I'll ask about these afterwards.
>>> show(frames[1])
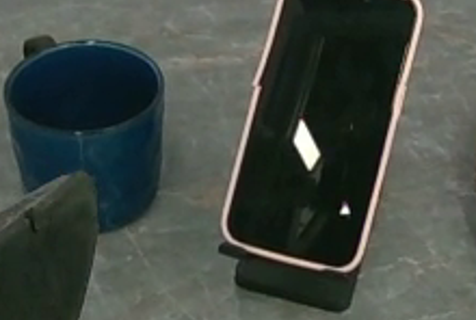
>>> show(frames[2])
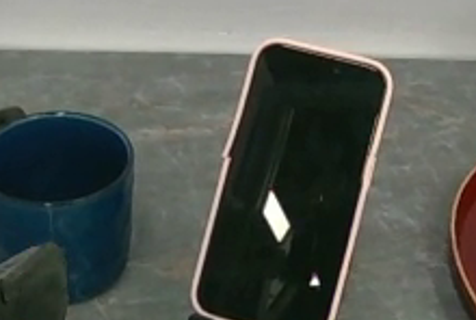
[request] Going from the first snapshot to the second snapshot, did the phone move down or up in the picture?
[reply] Down
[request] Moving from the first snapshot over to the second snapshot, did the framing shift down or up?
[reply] Up
